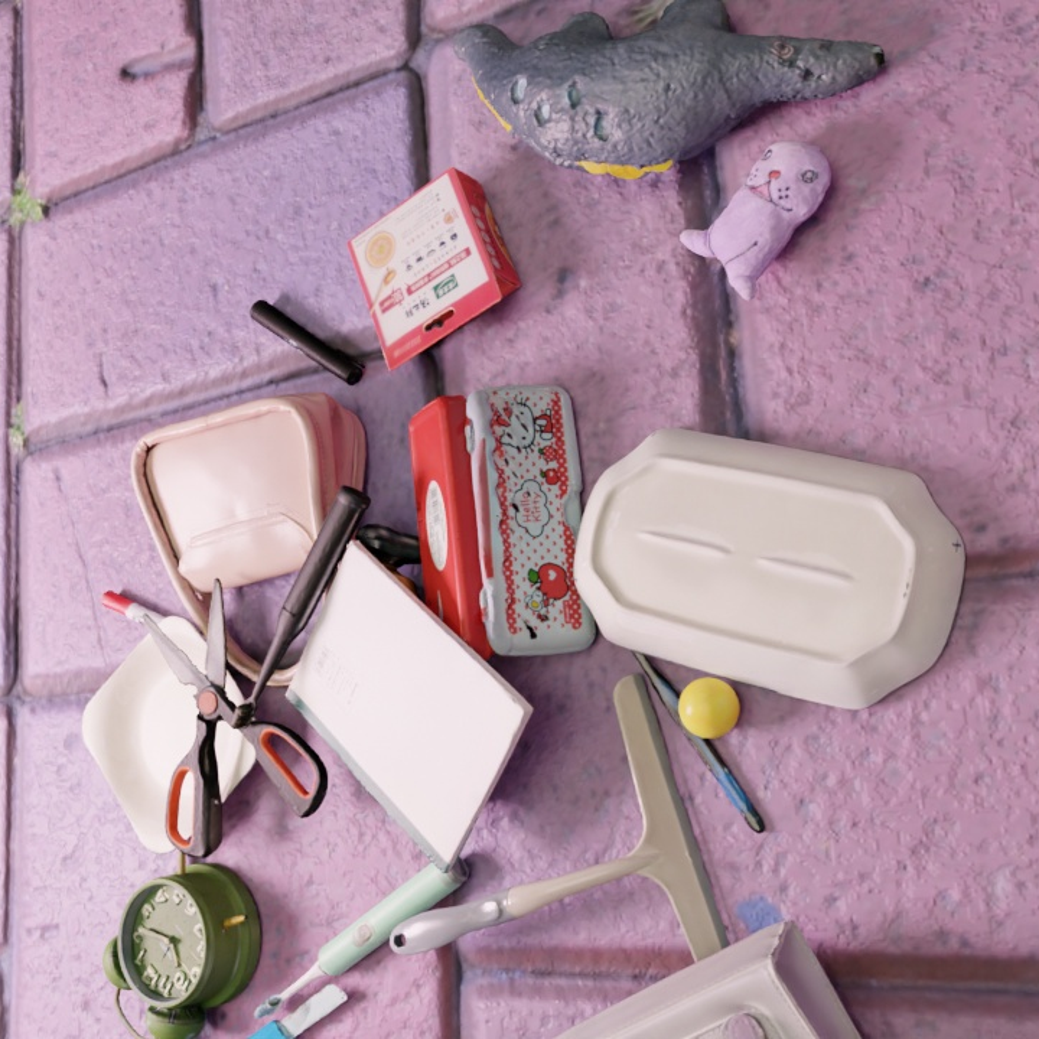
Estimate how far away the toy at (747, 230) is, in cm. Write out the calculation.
Edge pixels: (819, 148), (718, 262)
True size across the line of sight ≈ 10.4 cm
Apparent size = √((819 - 718)² + (262 - 148)²) = 152 px
Focal length ≈ 1320 px
Depth = focal length · true size / apparent size = 1320 · 10.4 / 152 = 90.3 cm
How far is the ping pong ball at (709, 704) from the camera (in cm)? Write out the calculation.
Edge pixels: (677, 708), (741, 708)
True size across the line of sight ≈ 4.2 cm
Apparent size = 741 - 677 = 64 px
Depth = focal length · true size / apparent size = 1320 · 4.2 / 64 = 86.6 cm
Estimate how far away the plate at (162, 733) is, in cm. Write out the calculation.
Edge pixels: (154, 615), (168, 853)
True size across the line of sight ≈ 20.3 cm
Apparent size = √((168 - 154)² + (853 - 615)²) = 238 px
Depth = focal length · true size / apparent size = 1320 · 20.3 / 238 = 112.6 cm
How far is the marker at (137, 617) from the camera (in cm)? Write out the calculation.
Edge pixels: (102, 593), (165, 631)
True size across the line of sight ≈ 6.5 cm
Apparent size = √((165 - 102)² + (631 - 593)²) = 74 px
Depth = focal length · true size / apparent size = 1320 · 6.5 / 74 = 115.9 cm
